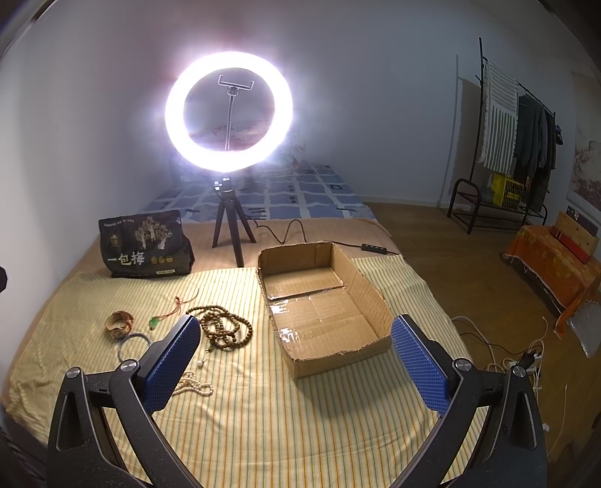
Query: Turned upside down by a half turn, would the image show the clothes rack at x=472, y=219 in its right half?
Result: no
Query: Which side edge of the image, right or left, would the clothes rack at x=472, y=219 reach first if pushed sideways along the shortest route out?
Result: right
